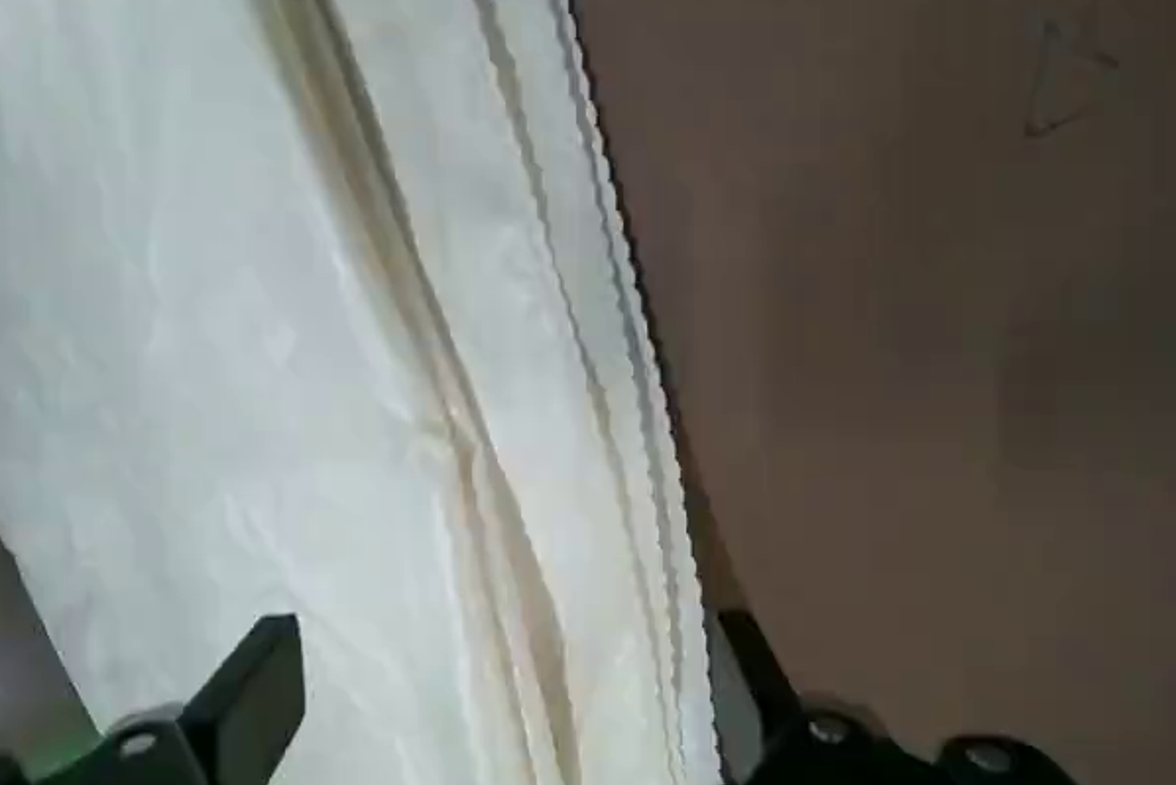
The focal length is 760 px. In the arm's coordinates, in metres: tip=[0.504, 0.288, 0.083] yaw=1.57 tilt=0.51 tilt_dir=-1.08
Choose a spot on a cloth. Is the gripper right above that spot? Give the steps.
Cloth: pixel (288, 341)
Spot straight below the gripper: (648, 457)
Error right in the picture ~ -0.133 m
Error up in the picture ~ 0.018 m
Picture right, in the arm's axes = (cos(yaw), sin(yaw)) = (cos(1.57), sin(1.57)) = (0.001, 1.000)
Picture up, in the arm's axes = (-sin(yaw), cos(yaw)) = (-1.000, 0.001)
Move = error right * picture right + error up * picture up = -0.133 * (0.001, 1.000) + 0.018 * (-1.000, 0.001) = (-0.018, -0.133) m
Target = tip + move = (0.504, 0.288) + (-0.018, -0.133) = (0.486, 0.155) m
Length of the move = sqrt((-0.018)**2 + (-0.133)**2) = 0.134 m
Lined up (within 0.02 m)? 0.134 >= 0.02, so no
